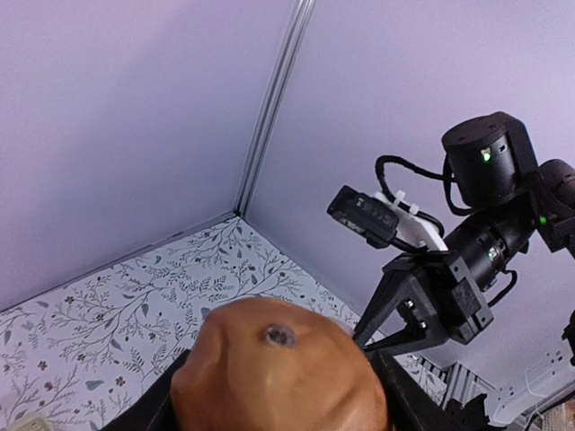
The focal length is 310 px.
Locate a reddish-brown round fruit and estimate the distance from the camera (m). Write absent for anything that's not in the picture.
(278,364), 0.061 metres
